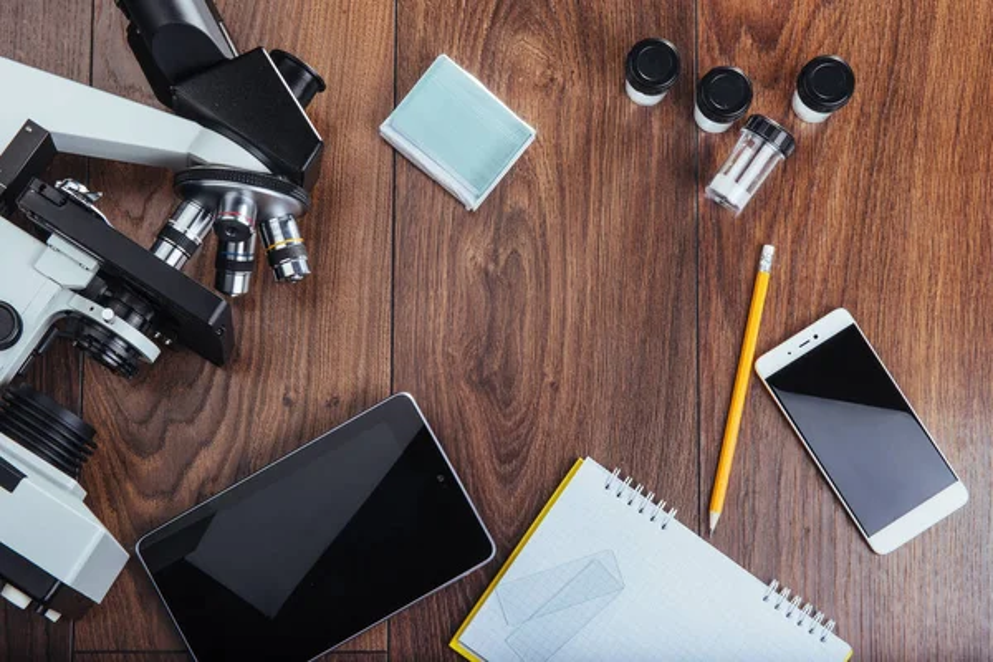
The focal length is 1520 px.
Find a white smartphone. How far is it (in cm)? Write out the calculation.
Position in the image: (861, 432)
Endpoints: (796, 335), (925, 528)
Size in the image = sqrt((925 - 796)^2 + (528 - 335)^2) = 232 px
Physical size ≈ 15.0 cm
Distance = focal length * physical size / size in the image = 1520 * 15.0 / 232 = 98.3 cm
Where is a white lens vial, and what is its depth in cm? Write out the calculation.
Position in the image: (750, 163)
Endpoints: (719, 204), (778, 124)
Size in the image = sqrt((778 - 719)^2 + (204 - 124)^2) = 99 px
Physical size ≈ 6.4 cm
Distance = focal length * physical size / size in the image = 1520 * 6.4 / 99 = 98.3 cm
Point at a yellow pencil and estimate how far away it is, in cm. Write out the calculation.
Position in the image: (740, 389)
Endpoints: (710, 532), (770, 247)
Size in the image = sqrt((770 - 710)^2 + (532 - 247)^2) = 291 px
Physical size ≈ 18.6 cm
Distance = focal length * physical size / size in the image = 1520 * 18.6 / 291 = 97.2 cm
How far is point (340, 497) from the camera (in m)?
0.95
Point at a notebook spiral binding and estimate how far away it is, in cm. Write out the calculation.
Position in the image: (773, 586)
Endpoints: (608, 477), (831, 633)
Size in the image = sqrt((831 - 608)^2 + (633 - 477)^2) = 272 px
Physical size ≈ 17.3 cm
Distance = focal length * physical size / size in the image = 1520 * 17.3 / 272 = 96.7 cm
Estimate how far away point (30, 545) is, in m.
0.82
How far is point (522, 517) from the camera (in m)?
0.97
